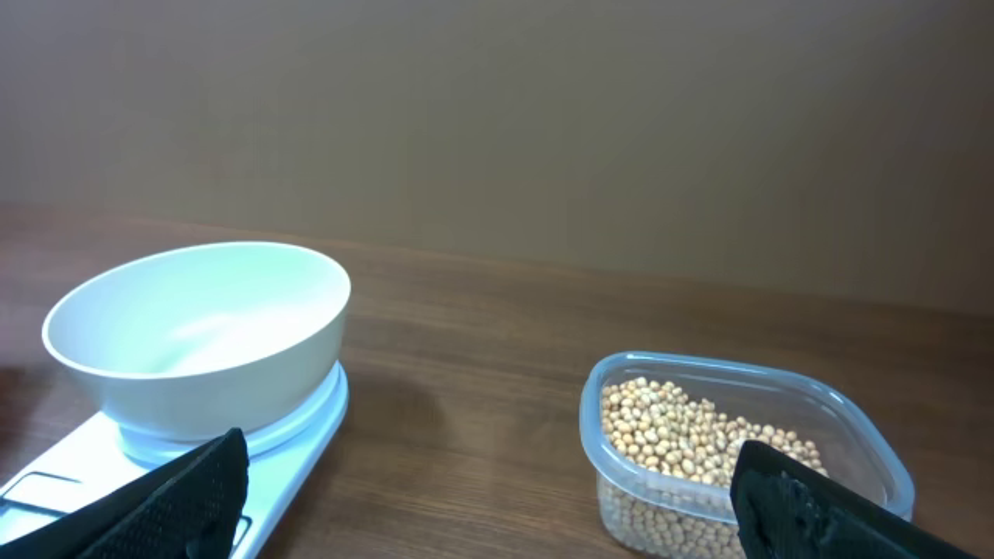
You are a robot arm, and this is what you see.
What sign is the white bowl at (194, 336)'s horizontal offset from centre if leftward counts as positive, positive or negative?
Positive
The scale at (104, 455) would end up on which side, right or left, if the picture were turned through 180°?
Right
